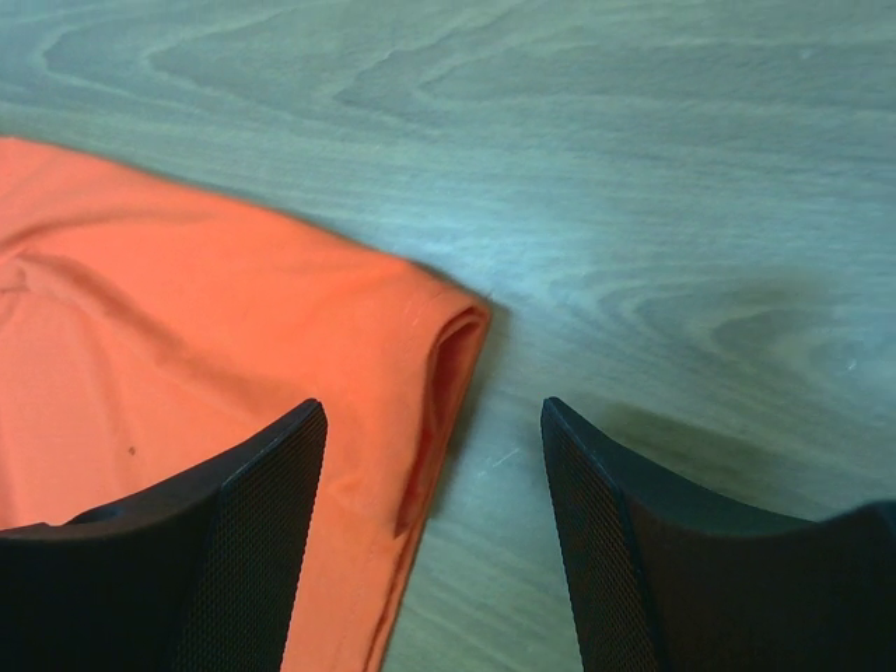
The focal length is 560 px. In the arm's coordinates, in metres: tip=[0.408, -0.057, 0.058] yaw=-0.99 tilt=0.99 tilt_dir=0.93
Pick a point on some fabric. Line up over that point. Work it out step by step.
Fabric: at (172, 315)
Spot straight below the gripper: (494, 400)
Error right in the image ≈ -0.165 m
Error up in the image ≈ 0.037 m
Image right, in the arm's axes = (cos(yaw), sin(yaw)) = (cos(-0.99), sin(-0.99)) = (0.549, -0.836)
Image up, in the arm's axes = (-sin(yaw), cos(yaw)) = (0.836, 0.549)
Move = error right × image right + error up × image up = -0.165 × (0.549, -0.836) + 0.037 × (0.836, 0.549) = (-0.060, 0.158) m
Target = tip + move = (0.408, -0.057) + (-0.060, 0.158) = (0.348, 0.101) m
Distance to move = √((-0.060)² + 0.158²) = 0.169 m
Lined up before the move (within 0.02 m)? 0.169 ≥ 0.02, so no
